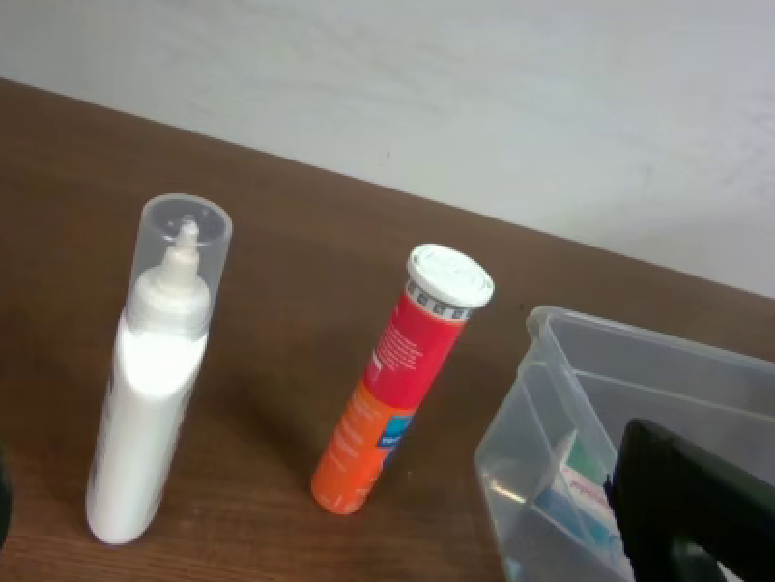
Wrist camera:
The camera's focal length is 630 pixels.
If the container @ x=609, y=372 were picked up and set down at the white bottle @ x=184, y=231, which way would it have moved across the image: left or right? left
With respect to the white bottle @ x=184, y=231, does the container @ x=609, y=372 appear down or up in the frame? down
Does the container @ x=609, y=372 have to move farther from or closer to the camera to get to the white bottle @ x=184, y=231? closer
